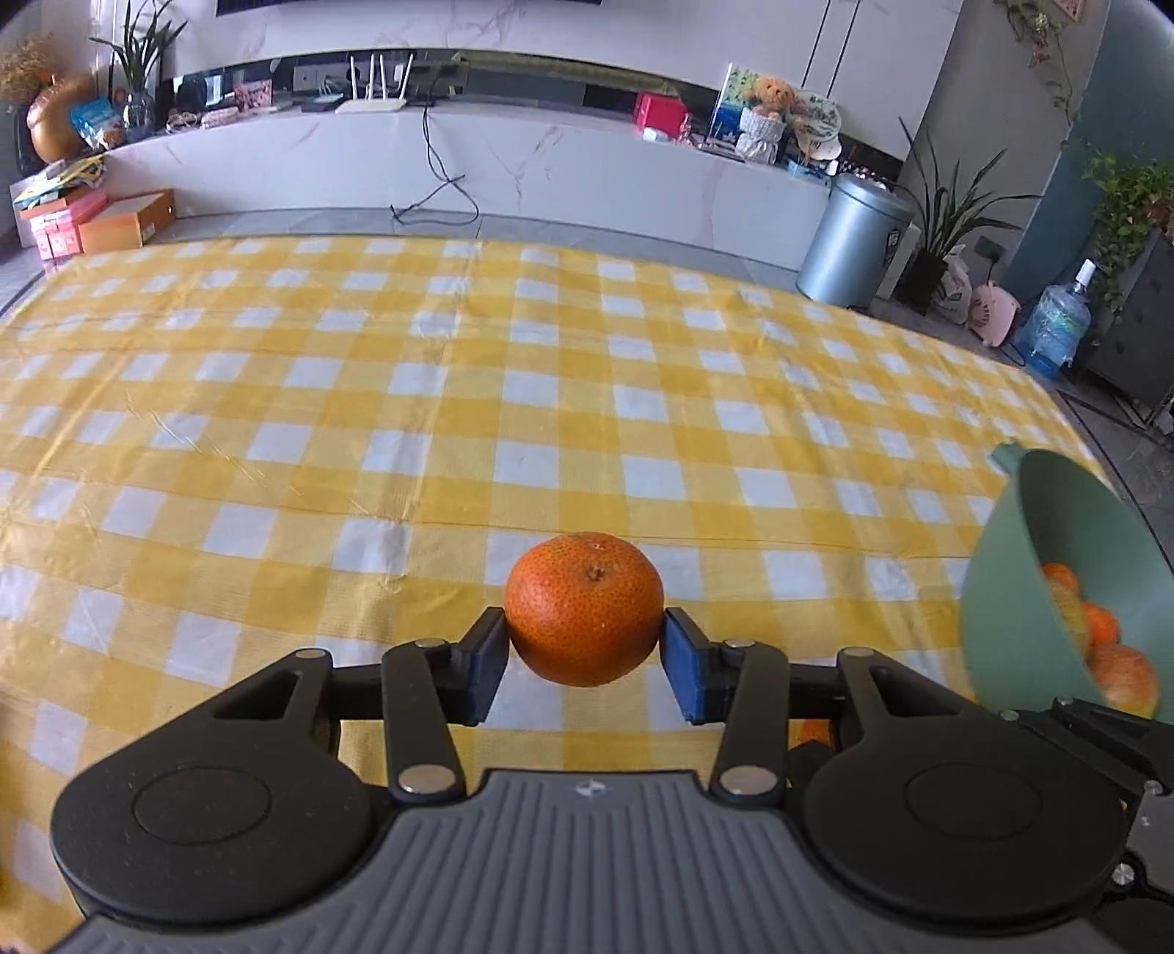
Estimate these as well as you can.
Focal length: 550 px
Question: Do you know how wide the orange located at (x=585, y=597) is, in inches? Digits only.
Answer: 1.6

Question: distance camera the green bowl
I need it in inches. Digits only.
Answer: 9.9

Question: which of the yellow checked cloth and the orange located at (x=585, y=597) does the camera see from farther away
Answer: yellow checked cloth

